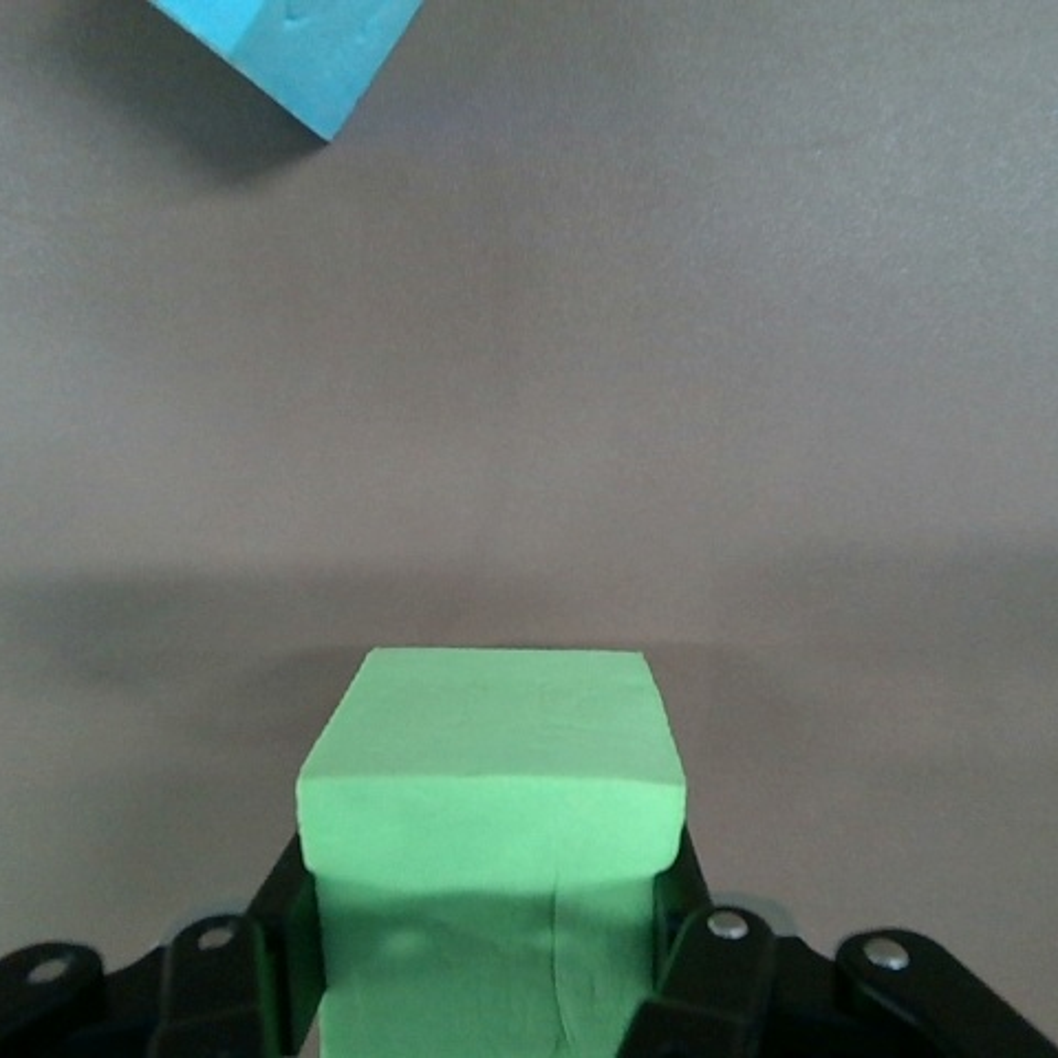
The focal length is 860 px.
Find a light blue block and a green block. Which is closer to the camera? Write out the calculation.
Light blue block: pixel (314, 54), depth ~ 16.6 cm
Green block: pixel (490, 794), depth ~ 12.5 cm
Depths: 12.5 < 16.6
Closer to the camera: green block
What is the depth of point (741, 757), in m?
0.225
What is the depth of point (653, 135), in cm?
19.7
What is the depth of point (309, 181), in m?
0.202
